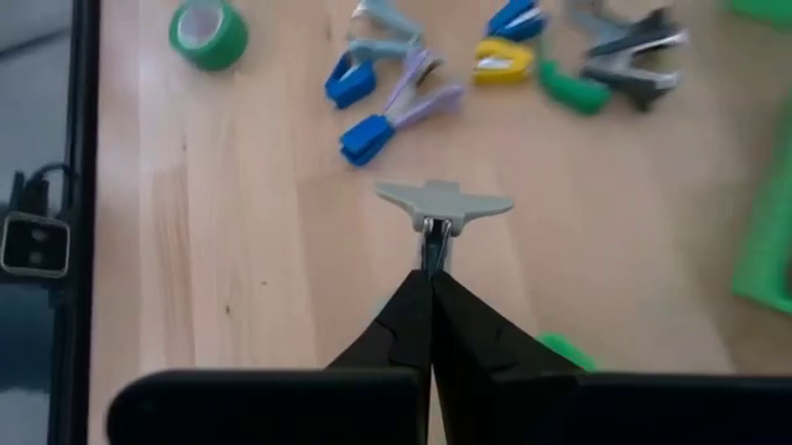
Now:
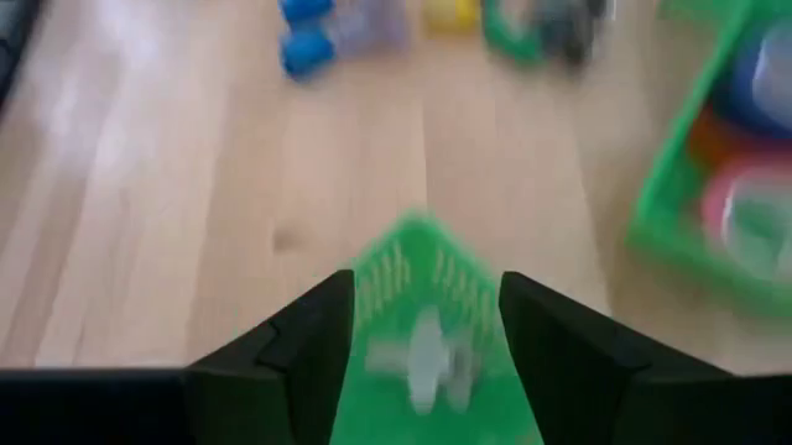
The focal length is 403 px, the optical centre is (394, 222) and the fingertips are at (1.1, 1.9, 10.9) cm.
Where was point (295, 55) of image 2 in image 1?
[353, 141]
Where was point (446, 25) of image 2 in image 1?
[495, 77]
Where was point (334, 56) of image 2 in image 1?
[393, 133]
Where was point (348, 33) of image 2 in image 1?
[400, 105]
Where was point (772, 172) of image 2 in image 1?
out of view
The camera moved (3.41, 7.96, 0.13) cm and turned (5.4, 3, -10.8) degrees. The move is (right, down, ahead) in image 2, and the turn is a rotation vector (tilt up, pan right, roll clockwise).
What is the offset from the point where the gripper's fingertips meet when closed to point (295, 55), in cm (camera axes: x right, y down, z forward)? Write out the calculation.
Match in image 1: (353, 141)
Lens distortion: small
With the camera's turn undone = (353, 141) rotated by (-5.4, -3, 10.8) degrees = (345, 171)
Disparity in y = 171 - 55 = 116 px
Pixels from centre = 171 - 222 = -51 px
Depth = (focal length × move down - pixels from centre × move ahead) / disparity = (403 × 7.96 - (-51) × 0.13) / 116 = (3207.88 - (-6.63)) / 116 = 3214.51 / 116 = 27.7 cm
Right of the camera = (x - centre x) × depth / focal length = (295 - 394) × 27.7 / 403 = -6.8 cm
Down from the camera = (y - centre y) × depth / focal length = (55 - 222) × 27.7 / 403 = -11.5 cm
From the fingertips = (right, down, depth) - fingertips = (-6.8, -11.5, 27.7) - (1.1, 1.9, 10.9) = (-7.9, -13.4, 16.8) cm
Between the fingers? no
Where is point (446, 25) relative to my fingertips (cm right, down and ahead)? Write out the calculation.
Match in image 1: (495, 77)
Lens distortion: small
With the camera's turn undone = (495, 77) rotated by (-5.4, -3, 10.8) degrees = (491, 138)
Disparity in y = 138 - 25 = 113 px
Pixels from centre = 138 - 222 = -84 px
Depth = (focal length × move down - pixels from centre × move ahead) / disparity = (403 × 7.96 - (-84) × 0.13) / 113 = (3207.88 - (-10.92)) / 113 = 3218.8 / 113 = 28.5 cm
Right of the camera ≈ 3.7 cm
Down from the camera ≈ -14.1 cm
From the fingertips = (right, down, depth) - fingertips = (3.7, -14.1, 28.5) - (1.1, 1.9, 10.9) = (2.6, -16.0, 17.6) cm
Between the fingers? no
